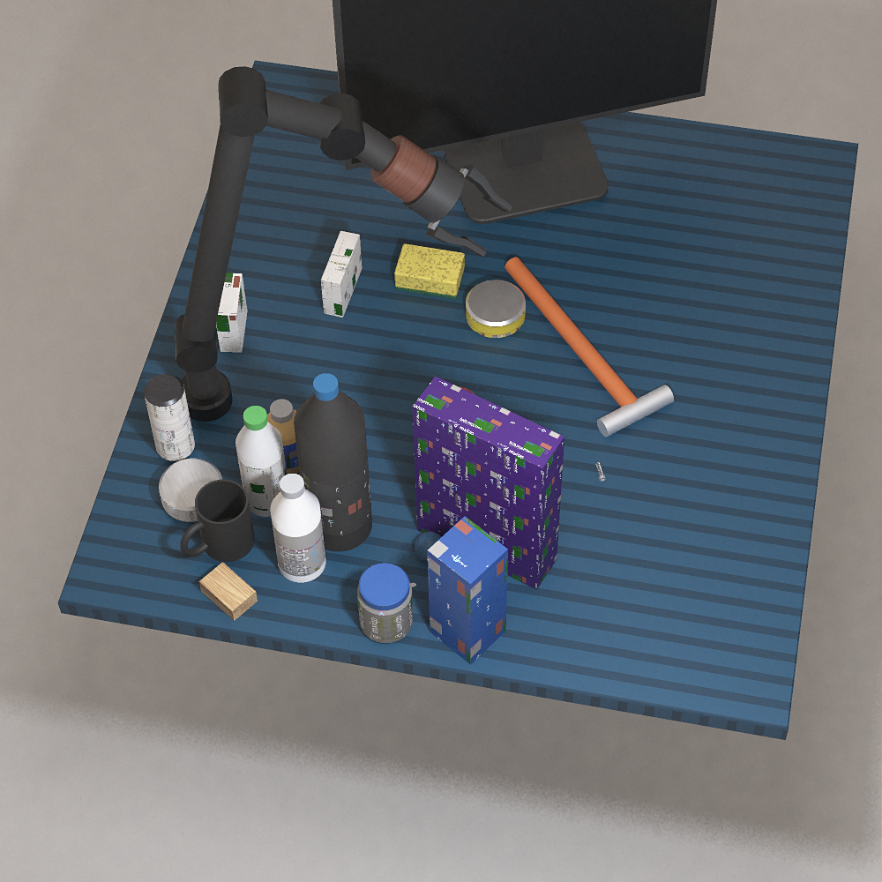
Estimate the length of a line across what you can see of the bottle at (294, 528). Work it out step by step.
Real size ≈ 6.0 cm
Opposite edges: (273, 531), (321, 525)
Apparent size = √((321 - 273)² + (531 - 525)²) = 48 px
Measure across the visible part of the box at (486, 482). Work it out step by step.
Real size ≈ 20.2 cm
Opposite edges: (413, 448), (558, 517)
Apparent size = √((558 - 413)² + (517 - 448)²) = 161 px
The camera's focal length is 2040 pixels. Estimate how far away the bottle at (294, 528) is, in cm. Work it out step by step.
Distance = focal length × real size / apparent size = 2040 × 6.0 / 48 = 255.0 cm
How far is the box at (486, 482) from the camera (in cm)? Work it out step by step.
Distance = focal length × real size / apparent size = 2040 × 20.2 / 161 = 256.0 cm
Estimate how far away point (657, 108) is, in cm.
434.6
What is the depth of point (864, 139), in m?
4.285
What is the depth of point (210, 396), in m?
2.796
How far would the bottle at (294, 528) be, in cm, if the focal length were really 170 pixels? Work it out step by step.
Distance = focal length × real size / apparent size = 170 × 6.0 / 48 = 21.2 cm
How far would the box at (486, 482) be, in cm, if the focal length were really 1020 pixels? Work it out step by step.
Distance = focal length × real size / apparent size = 1020 × 20.2 / 161 = 128.0 cm
